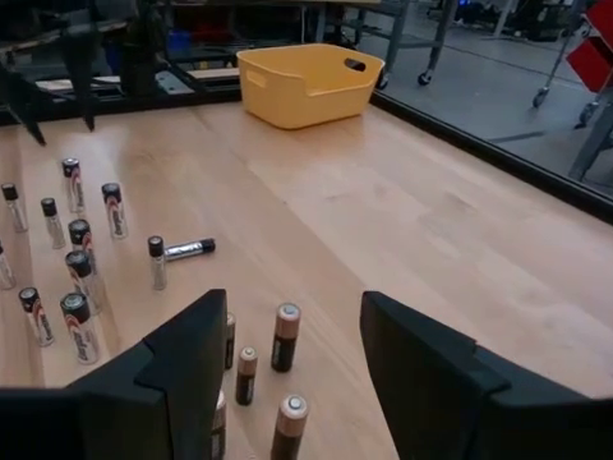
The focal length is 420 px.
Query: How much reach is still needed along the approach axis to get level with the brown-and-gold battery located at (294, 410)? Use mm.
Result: 50
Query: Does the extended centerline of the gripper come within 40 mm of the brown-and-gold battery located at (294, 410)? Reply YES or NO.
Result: NO.
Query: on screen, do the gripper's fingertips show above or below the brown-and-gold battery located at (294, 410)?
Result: Above.
